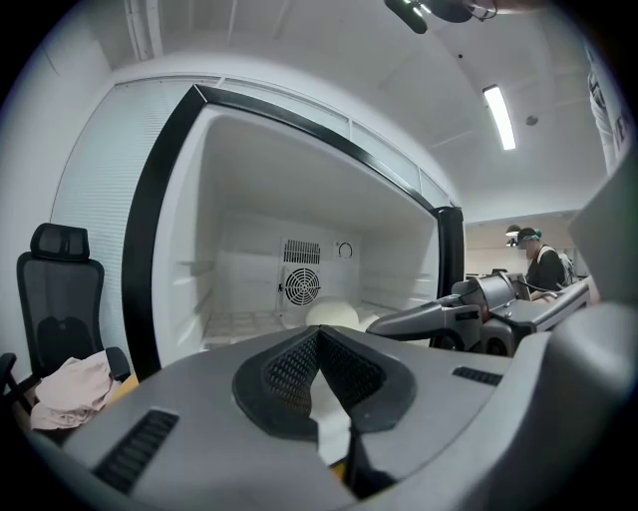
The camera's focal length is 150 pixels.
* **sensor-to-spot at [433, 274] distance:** 24.4 centimeters
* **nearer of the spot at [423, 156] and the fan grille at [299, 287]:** the fan grille at [299, 287]
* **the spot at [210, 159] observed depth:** 9.4 centimeters
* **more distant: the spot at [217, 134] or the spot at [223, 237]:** the spot at [223, 237]
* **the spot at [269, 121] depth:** 8.7 centimeters
